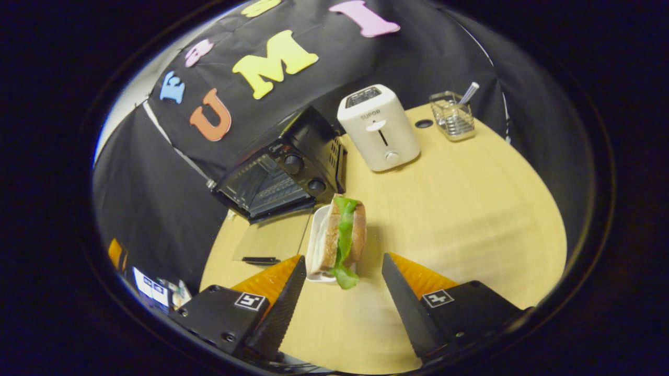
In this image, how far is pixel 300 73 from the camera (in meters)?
0.501

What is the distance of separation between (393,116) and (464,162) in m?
0.163

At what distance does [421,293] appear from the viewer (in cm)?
7.2

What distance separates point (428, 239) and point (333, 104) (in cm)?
63.2

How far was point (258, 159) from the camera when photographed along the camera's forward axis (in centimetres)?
27.4

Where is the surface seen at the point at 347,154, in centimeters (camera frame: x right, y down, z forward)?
(3.1, -12.5, 48.3)

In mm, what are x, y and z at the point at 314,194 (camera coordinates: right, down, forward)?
(-43, 5, 327)

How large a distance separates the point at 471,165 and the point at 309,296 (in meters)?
0.390

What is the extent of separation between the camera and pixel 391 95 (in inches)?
8.53

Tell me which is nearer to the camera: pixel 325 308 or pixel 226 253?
pixel 325 308

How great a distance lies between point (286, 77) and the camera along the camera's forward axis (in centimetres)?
51.9

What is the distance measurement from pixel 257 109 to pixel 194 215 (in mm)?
724

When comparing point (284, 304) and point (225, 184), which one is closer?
point (284, 304)

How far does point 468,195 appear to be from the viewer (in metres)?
0.201

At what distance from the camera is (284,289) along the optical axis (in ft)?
0.277

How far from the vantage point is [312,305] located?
8.61 inches

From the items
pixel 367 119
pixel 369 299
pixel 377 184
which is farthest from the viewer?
pixel 377 184

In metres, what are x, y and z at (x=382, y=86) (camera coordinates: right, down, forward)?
(0.098, -0.257, 0.282)

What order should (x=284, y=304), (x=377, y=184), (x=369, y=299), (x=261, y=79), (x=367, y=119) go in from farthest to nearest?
(x=261, y=79)
(x=377, y=184)
(x=367, y=119)
(x=369, y=299)
(x=284, y=304)

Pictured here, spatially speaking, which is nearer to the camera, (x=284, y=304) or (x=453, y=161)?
(x=284, y=304)

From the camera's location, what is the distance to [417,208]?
0.247 metres

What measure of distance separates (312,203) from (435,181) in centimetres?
25.1

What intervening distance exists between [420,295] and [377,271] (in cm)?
15.4
